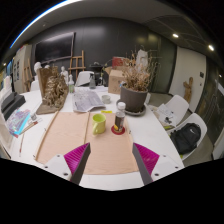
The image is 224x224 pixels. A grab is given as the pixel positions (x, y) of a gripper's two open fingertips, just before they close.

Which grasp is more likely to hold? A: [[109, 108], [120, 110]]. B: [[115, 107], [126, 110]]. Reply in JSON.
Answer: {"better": "B", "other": "finger_hits_object"}

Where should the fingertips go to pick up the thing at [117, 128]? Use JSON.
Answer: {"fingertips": [[115, 108], [126, 110]]}

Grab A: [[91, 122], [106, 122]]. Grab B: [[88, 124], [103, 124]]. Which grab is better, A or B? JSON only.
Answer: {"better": "A", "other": "finger_hits_object"}

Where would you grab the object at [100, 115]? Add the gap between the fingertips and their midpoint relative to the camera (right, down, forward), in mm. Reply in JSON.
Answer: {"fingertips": [[91, 124], [106, 123]], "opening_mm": 90, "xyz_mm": [-76, 71, 490]}

